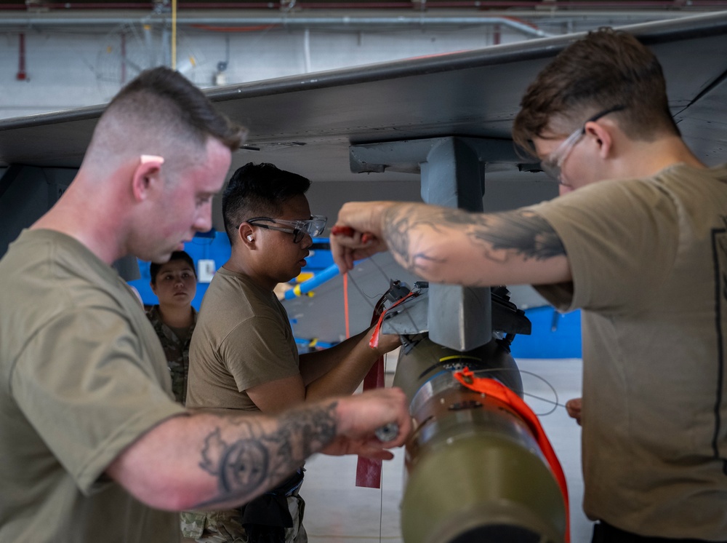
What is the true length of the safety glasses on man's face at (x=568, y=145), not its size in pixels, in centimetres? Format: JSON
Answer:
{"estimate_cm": 17.7}
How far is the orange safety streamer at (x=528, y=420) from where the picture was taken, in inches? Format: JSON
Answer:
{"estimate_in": 69.0}
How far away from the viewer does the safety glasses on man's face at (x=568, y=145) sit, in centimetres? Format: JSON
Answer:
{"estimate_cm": 169.4}
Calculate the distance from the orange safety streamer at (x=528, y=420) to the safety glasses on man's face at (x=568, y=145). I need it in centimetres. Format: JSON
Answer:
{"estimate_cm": 47.6}
